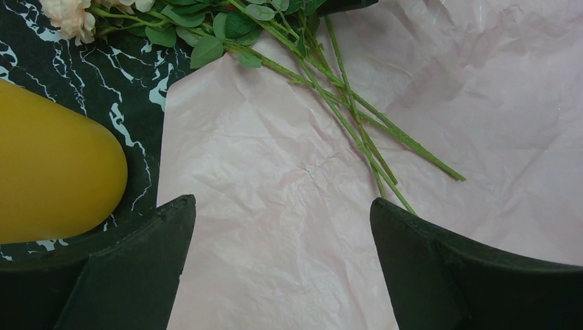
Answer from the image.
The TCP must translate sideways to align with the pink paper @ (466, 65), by 22.4 cm to the right.
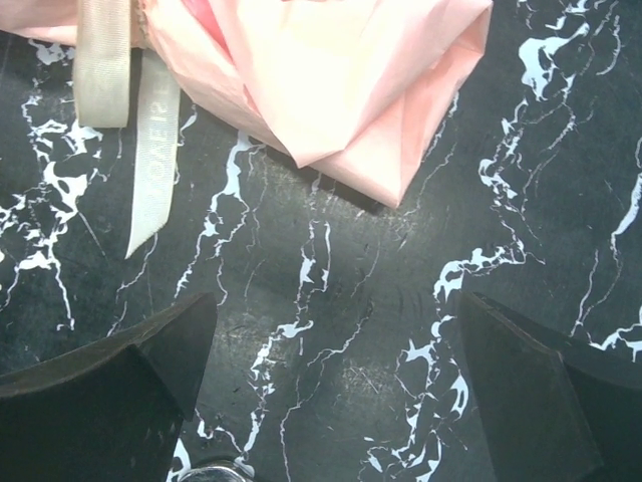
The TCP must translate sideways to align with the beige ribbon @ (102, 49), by 11.9 cm to the left.
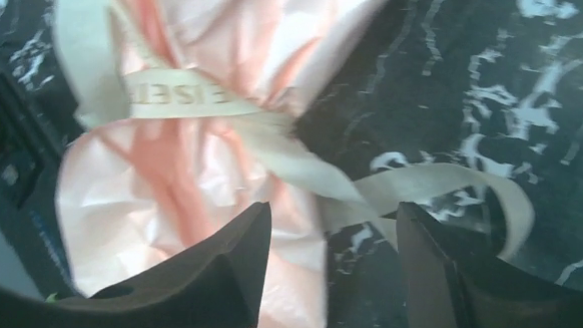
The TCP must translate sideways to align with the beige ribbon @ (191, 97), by 6.7 cm to the left.
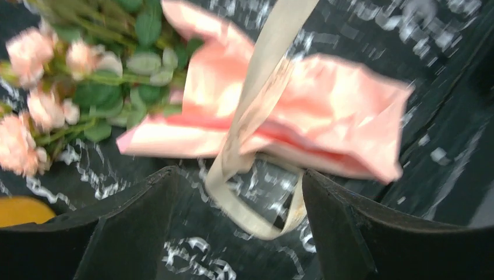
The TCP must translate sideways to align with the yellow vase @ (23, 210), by 25.2 cm to the left.
